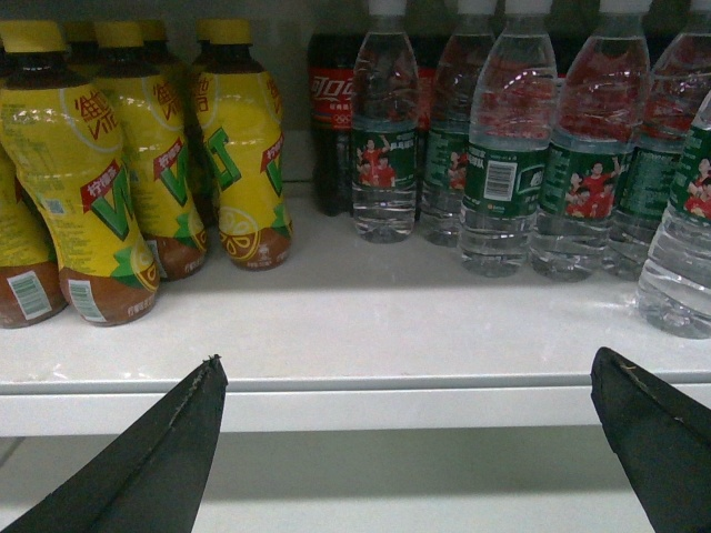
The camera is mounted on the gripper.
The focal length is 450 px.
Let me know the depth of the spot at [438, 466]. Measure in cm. ~52.3 cm
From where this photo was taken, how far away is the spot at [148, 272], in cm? ~34.6 cm
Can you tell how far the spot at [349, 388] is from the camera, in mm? ~296 mm
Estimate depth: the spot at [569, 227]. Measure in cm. ~37.1 cm
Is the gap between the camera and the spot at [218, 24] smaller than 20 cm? no
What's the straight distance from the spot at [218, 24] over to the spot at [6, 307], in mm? ~261 mm
